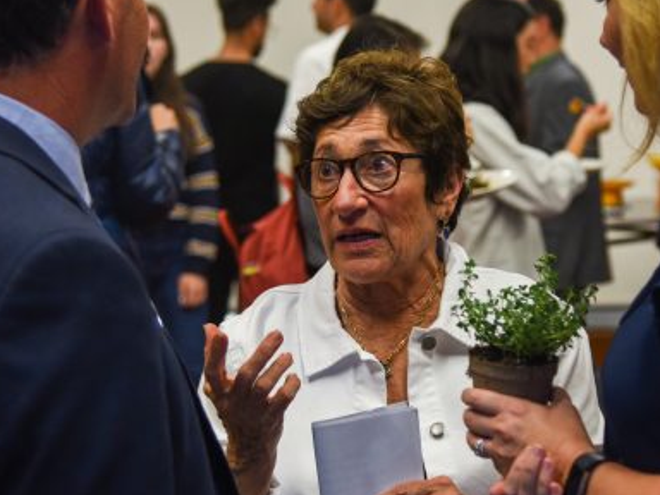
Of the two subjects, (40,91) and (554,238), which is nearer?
(40,91)

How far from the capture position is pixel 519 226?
4189mm

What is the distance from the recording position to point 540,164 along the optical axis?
4.16m

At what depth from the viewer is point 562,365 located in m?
2.06

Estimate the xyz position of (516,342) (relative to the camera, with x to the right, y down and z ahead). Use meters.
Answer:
(0.21, 0.11, 1.56)

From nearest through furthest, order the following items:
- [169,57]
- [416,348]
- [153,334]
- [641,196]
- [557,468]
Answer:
[153,334] → [557,468] → [416,348] → [169,57] → [641,196]

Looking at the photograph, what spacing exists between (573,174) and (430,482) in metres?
2.60

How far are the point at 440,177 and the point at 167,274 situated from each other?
7.67 feet

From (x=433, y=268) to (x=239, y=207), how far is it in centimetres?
362

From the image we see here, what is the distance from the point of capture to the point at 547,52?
6.00 m

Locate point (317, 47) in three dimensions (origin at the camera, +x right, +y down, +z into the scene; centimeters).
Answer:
(-5, -79, 536)

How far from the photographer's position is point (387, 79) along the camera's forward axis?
2.18 metres

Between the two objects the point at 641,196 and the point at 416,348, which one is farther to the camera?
the point at 641,196

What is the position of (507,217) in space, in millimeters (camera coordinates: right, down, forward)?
(547, -92, 4166)

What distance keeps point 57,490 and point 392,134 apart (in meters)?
1.14

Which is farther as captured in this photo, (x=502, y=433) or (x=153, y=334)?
(x=502, y=433)

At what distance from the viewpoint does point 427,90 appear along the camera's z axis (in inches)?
86.2

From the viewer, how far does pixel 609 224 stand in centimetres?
631

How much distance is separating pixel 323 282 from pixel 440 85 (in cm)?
38

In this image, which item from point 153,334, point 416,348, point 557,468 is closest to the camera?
point 153,334

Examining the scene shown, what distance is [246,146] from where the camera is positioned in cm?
573

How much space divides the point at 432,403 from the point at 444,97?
1.67 ft

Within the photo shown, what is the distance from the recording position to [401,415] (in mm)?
1728
